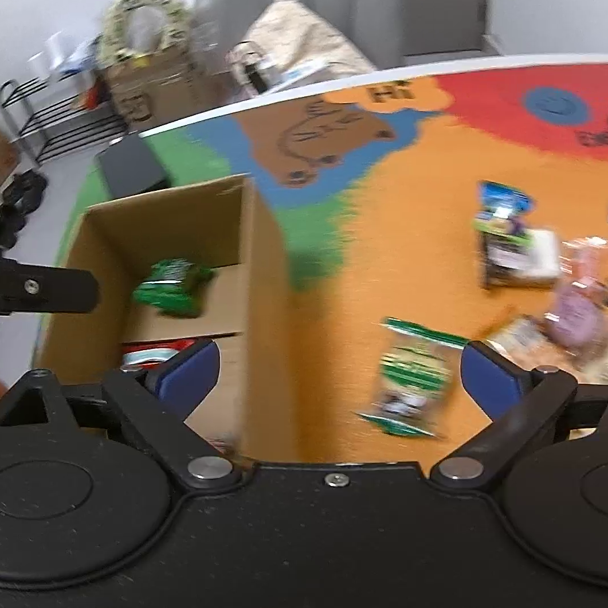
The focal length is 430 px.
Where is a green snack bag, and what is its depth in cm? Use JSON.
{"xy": [173, 286], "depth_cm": 33.3}
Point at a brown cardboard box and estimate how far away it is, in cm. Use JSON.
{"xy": [157, 89], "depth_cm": 164.6}
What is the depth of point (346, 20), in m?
1.005
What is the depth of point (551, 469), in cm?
5.3
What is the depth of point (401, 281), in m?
0.358
